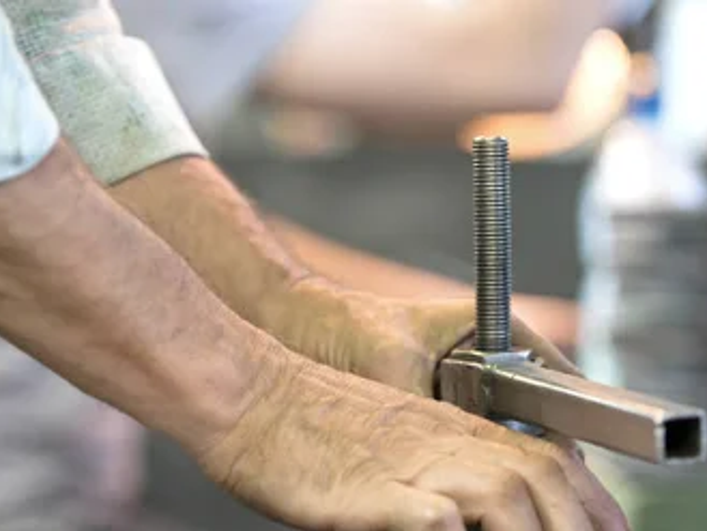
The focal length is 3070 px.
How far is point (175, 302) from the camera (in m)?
1.12
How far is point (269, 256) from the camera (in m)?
1.33
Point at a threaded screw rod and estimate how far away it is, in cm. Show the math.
Pixel: (493, 244)
Endpoints: (491, 138), (495, 351)
Apparent size = √((495 − 491)² + (351 − 138)²) = 213 px
Real size ≈ 8.1 cm
Depth = focal length × real size / apparent size = 3070 × 8.1 / 213 = 116.7 cm
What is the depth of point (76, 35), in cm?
131.0
